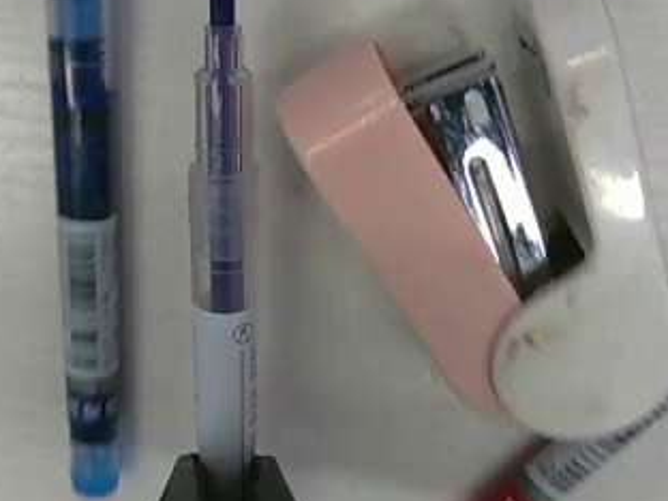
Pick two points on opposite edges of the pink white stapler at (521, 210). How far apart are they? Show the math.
True span ≈ 5.7 cm
Endpoints: (446, 68), (633, 420)
Span in the image = √((633 − 446)² + (420 − 68)²) = 399 px
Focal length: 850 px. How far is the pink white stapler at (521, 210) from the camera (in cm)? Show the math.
Depth = focal length × true span / span in the image = 850 × 5.7 / 399 = 12.1 cm
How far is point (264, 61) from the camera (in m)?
0.127
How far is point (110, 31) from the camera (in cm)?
12.4
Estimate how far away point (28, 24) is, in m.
0.128
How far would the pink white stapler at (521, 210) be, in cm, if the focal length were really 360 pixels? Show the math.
Depth = focal length × true span / span in the image = 360 × 5.7 / 399 = 5.1 cm
